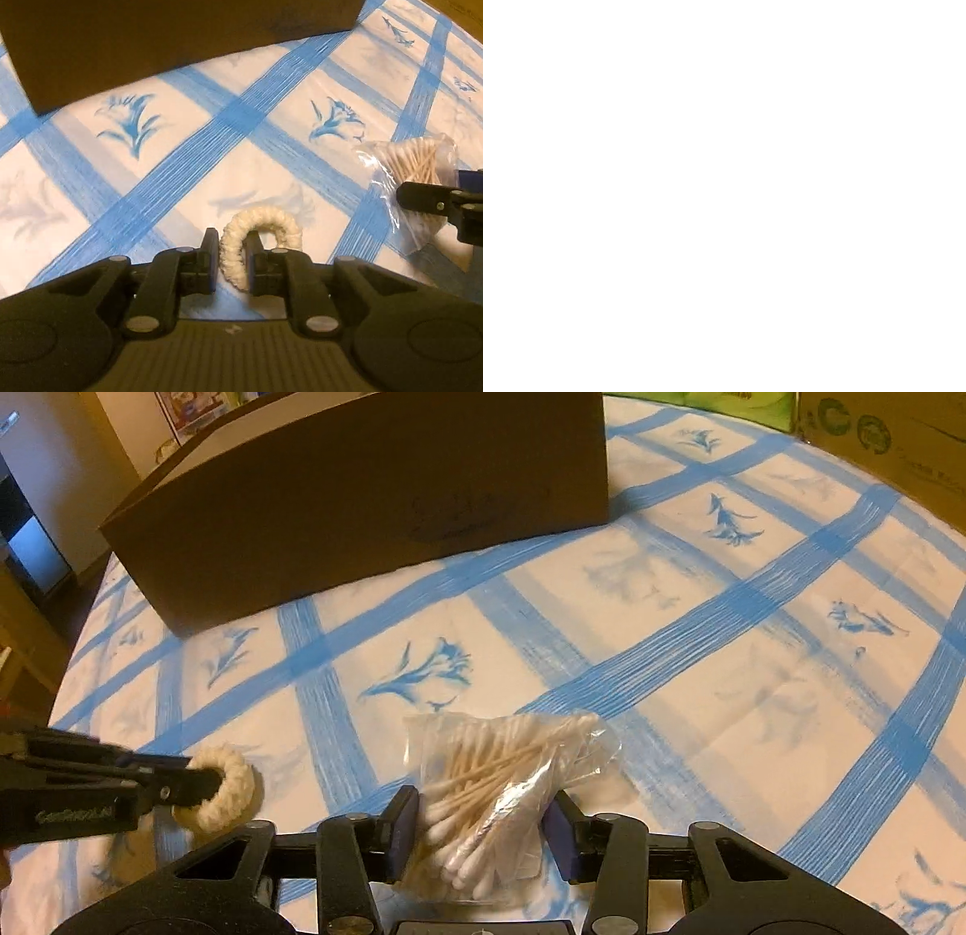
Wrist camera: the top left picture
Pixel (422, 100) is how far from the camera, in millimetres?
265 millimetres.
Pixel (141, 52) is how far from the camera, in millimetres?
191 millimetres.
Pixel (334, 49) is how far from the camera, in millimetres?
273 millimetres.
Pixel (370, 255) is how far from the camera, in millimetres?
183 millimetres.
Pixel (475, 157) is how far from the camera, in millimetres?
247 millimetres.
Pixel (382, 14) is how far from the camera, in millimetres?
340 millimetres.
